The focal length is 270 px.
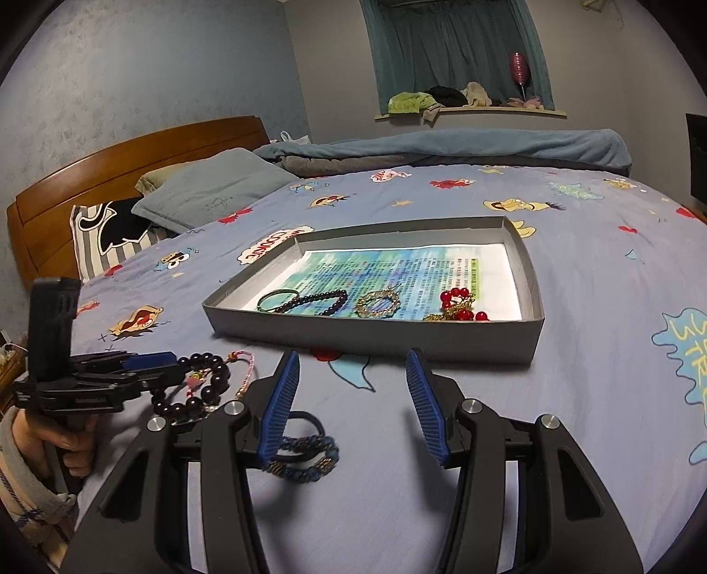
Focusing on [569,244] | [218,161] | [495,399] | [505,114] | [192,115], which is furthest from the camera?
[505,114]

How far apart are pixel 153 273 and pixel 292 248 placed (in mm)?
393

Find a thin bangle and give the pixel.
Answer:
[276, 296]

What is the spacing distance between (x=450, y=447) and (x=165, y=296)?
18.46 inches

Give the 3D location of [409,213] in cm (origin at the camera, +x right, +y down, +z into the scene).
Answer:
(10.8, -13.9, 47.4)

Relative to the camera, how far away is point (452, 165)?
36.80 inches

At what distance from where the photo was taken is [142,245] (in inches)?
30.46

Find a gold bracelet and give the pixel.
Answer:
(377, 304)

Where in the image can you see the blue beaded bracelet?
[305,459]

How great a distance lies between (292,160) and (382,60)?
1.456 meters

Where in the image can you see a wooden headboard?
(131, 154)

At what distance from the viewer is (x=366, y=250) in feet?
1.156

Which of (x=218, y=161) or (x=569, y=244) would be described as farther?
(x=218, y=161)

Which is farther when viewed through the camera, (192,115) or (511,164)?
(192,115)

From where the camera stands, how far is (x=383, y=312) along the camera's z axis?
0.225 m

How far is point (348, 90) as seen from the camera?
6.235 ft

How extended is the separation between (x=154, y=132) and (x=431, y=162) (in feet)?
4.697

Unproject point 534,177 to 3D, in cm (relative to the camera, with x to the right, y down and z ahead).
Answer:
(52.8, -32.2, 59.8)

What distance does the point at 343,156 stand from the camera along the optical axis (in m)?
1.134

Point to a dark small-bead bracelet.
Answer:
(309,299)

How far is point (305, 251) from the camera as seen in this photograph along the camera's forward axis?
0.392 meters

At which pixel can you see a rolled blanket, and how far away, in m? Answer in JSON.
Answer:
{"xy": [441, 148], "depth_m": 0.953}

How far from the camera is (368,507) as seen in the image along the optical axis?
0.092m
